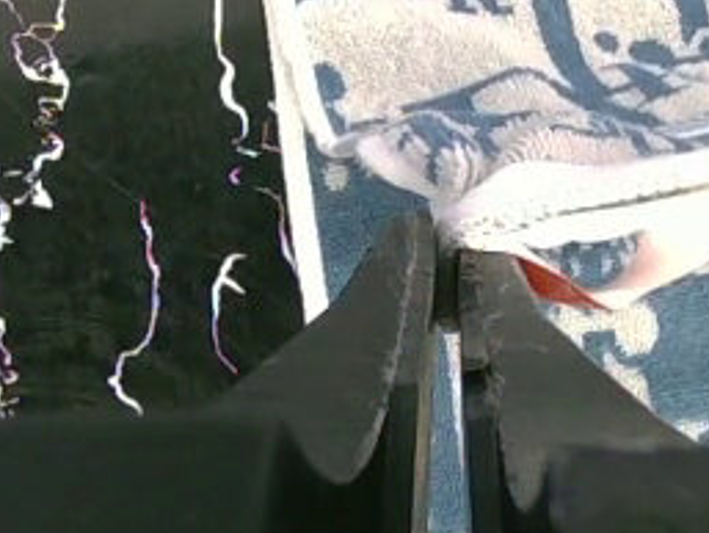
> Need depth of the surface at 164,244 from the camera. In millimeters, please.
263mm
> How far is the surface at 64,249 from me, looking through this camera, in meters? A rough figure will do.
0.26m
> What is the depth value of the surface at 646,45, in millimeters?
281mm
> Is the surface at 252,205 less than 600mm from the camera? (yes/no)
Yes
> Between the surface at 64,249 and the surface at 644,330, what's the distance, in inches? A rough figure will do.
6in
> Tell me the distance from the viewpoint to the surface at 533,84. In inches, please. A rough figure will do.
11in
